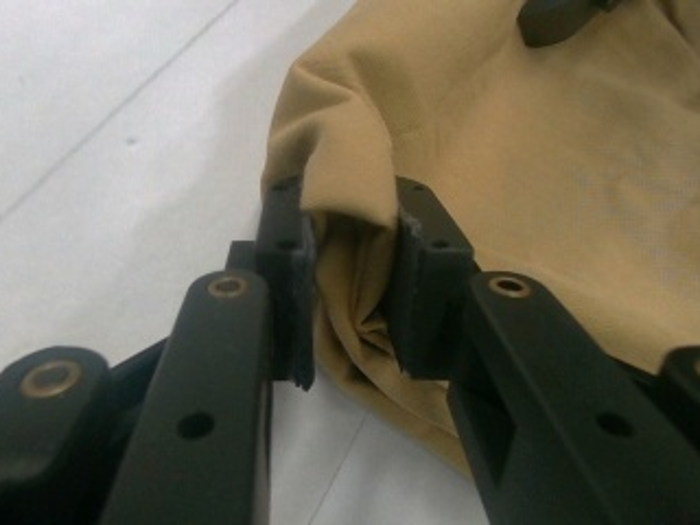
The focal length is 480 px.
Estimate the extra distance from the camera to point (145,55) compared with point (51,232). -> 2.3 cm
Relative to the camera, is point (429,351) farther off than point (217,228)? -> no
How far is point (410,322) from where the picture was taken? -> 8.2 cm
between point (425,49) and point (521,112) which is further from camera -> point (521,112)
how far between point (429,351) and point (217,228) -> 6.0 cm
